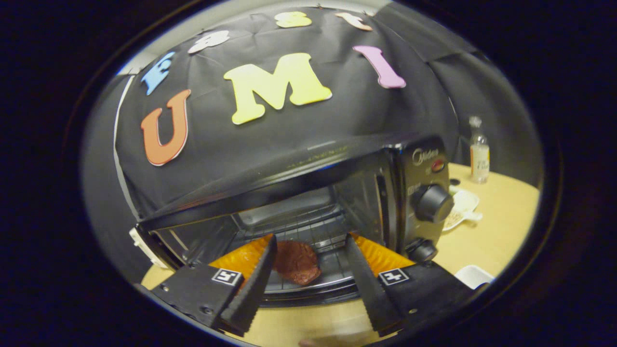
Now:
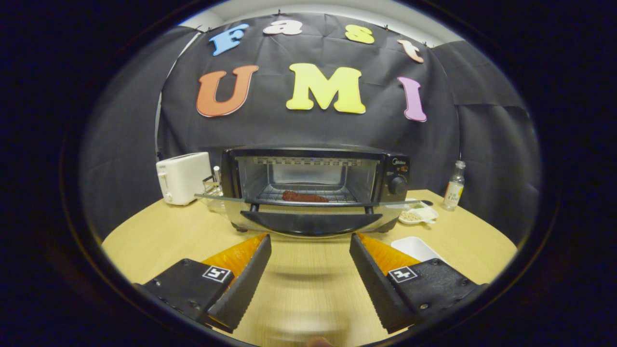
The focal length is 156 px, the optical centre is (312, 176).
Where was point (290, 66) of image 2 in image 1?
[224, 76]
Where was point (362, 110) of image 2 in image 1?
[328, 94]
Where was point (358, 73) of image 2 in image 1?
[307, 56]
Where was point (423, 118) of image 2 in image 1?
[401, 83]
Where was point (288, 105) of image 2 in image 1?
[235, 120]
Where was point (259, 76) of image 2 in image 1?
[194, 100]
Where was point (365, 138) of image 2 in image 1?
[344, 125]
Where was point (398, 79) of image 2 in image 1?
[354, 49]
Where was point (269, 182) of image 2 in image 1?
[239, 227]
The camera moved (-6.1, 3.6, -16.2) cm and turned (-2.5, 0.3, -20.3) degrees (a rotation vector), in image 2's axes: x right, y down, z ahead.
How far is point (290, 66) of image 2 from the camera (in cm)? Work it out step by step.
In image 1: (224, 76)
Lens distortion: too large to triangulate
Depth by eye ≈ 52.6 cm
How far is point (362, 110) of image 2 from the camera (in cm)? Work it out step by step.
In image 1: (328, 94)
Lens distortion: too large to triangulate
Depth by eye ≈ 60.2 cm
